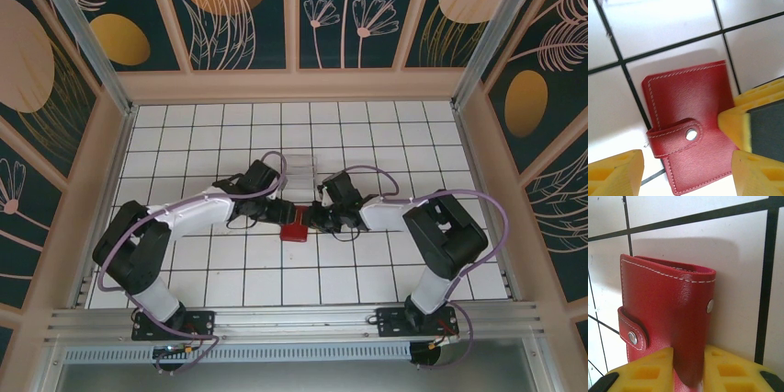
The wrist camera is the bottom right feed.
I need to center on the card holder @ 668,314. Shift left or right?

In the photo, the card holder @ 668,314 is found to the left of the gripper.

